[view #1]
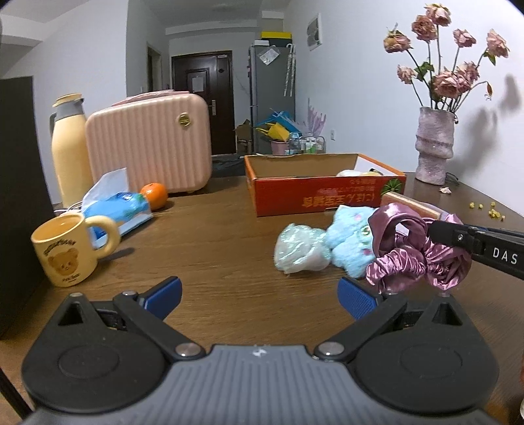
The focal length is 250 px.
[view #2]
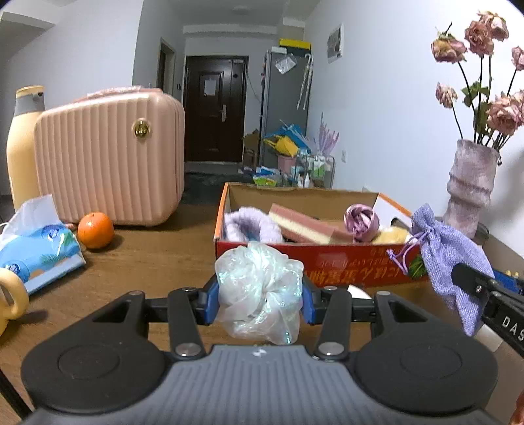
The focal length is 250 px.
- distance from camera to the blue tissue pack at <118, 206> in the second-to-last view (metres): 0.383
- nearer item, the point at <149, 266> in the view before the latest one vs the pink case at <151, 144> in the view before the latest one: point at <149, 266> in the view before the latest one
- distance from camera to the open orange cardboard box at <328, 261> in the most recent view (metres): 0.273
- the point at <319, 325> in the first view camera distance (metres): 0.222
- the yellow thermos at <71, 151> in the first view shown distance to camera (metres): 0.469
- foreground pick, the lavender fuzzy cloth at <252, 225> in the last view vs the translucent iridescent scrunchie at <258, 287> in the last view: translucent iridescent scrunchie
